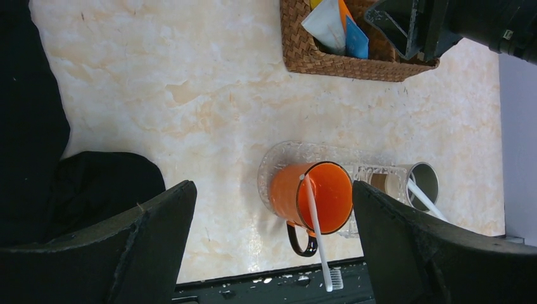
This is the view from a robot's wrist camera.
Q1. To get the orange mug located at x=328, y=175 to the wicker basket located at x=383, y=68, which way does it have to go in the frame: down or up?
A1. up

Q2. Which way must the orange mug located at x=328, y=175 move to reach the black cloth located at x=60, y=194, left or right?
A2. left

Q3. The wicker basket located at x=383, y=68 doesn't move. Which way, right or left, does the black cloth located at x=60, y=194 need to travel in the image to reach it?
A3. right

